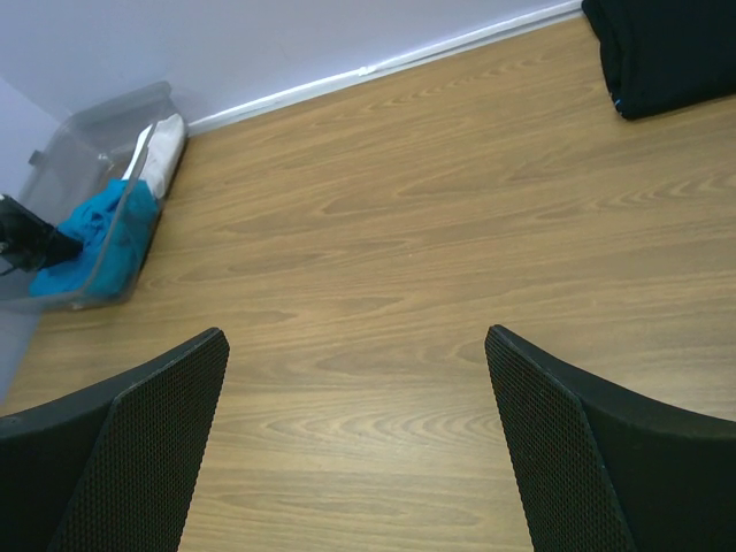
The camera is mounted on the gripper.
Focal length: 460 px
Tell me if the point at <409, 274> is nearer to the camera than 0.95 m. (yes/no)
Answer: yes
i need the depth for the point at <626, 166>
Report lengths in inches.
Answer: The depth is 18.1 in.
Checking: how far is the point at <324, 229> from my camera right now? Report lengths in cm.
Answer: Estimated at 58.6 cm.
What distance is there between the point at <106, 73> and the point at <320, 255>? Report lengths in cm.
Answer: Around 55.1 cm.
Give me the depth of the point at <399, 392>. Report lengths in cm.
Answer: Estimated at 44.7 cm.
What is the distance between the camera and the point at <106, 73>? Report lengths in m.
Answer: I'd estimate 0.775 m.
